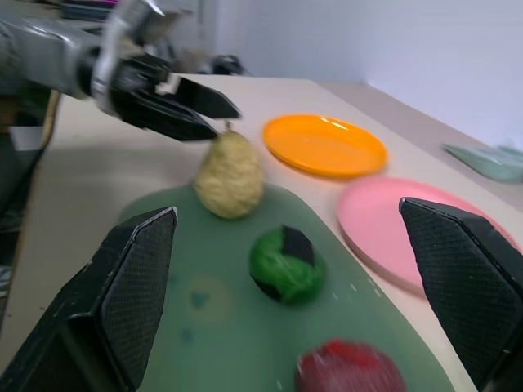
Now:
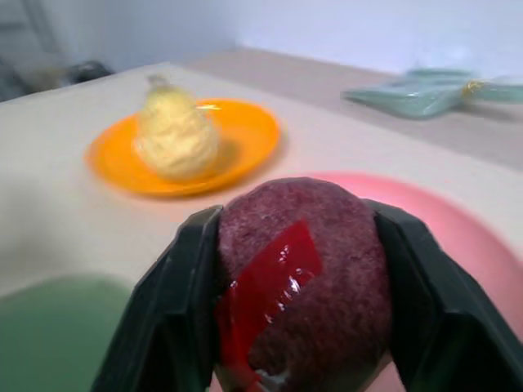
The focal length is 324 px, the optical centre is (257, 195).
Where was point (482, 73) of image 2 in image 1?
out of view
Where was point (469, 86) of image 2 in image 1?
out of view
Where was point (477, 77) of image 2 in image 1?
out of view
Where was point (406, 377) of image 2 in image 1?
on the gripper
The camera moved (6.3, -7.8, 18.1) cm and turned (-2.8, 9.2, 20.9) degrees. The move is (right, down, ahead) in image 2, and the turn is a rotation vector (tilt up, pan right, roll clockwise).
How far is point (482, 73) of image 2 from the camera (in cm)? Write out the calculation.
Match in image 1: out of view, so can't triangulate
Estimated depth ≈ 42.0 cm
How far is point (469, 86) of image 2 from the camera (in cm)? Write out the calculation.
Match in image 1: out of view, so can't triangulate
Estimated depth ≈ 39.1 cm
